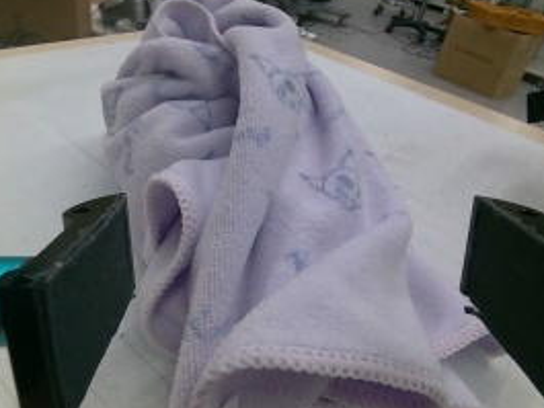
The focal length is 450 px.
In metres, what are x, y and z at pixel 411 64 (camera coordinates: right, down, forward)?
(0.889, -0.892, 2.862)

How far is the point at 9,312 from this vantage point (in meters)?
0.063

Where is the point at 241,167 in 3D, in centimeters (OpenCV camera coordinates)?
(-0.9, -1.1, 13.4)

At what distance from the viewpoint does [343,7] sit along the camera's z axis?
3931 mm

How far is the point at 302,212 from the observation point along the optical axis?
144 mm

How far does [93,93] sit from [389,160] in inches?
8.88

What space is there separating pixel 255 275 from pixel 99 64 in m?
0.319

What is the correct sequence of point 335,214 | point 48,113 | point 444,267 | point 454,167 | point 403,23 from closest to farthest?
1. point 335,214
2. point 444,267
3. point 48,113
4. point 454,167
5. point 403,23

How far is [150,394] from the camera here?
0.498 feet

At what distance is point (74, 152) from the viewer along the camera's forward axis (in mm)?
262

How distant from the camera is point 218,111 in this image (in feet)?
0.613

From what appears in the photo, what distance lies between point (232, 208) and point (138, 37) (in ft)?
1.322

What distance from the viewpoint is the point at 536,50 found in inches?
101.10

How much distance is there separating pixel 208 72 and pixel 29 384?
15.0 cm

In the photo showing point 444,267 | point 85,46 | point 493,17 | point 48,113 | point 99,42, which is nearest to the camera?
point 444,267

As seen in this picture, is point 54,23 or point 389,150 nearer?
point 389,150

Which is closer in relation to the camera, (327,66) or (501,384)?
(501,384)

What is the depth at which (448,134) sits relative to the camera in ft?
1.269

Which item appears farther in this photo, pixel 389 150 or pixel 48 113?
pixel 389 150

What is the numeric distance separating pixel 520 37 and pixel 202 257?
9.053ft

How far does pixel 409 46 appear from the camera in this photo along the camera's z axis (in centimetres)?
325.0

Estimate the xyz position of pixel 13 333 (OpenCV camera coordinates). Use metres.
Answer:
(-0.038, 0.019, 0.063)

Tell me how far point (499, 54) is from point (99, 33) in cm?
214.9
